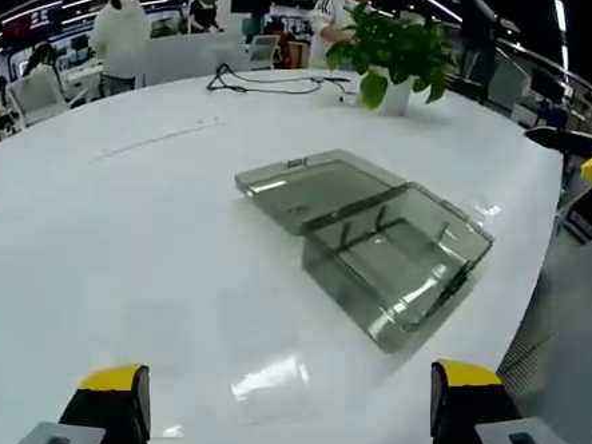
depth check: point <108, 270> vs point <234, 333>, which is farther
point <108, 270>
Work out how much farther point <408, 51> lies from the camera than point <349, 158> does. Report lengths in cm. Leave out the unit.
17.6
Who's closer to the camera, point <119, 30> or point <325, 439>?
point <325, 439>
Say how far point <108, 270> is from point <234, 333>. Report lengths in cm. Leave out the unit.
13.7
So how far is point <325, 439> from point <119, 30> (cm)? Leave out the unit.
237.1
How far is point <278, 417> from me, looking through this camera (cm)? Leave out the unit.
14.3
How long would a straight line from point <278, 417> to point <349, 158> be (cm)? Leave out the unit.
31.1
